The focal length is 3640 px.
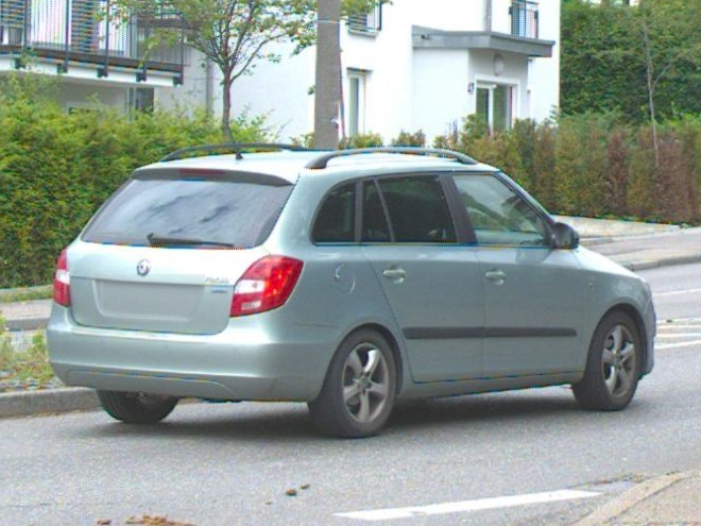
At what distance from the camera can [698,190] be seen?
58.0 meters

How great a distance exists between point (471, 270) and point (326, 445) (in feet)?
4.75

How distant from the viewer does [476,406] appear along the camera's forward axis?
21.1m

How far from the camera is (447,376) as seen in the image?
19.1 metres

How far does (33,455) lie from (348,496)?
244 centimetres

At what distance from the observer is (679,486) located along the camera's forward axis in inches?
650

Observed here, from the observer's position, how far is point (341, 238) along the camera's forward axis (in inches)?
730

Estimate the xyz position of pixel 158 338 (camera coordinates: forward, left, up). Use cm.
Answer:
(1816, 95, -37)

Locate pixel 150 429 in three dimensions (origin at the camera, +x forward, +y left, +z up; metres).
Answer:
(19.25, 1.06, -0.87)

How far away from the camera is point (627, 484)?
54.9 feet

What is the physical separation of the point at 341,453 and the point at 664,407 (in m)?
3.57

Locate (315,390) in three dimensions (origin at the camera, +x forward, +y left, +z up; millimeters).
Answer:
(18255, 170, -633)

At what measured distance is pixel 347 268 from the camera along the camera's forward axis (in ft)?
60.7

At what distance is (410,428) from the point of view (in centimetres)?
1947

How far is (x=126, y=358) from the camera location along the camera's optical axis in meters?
18.2
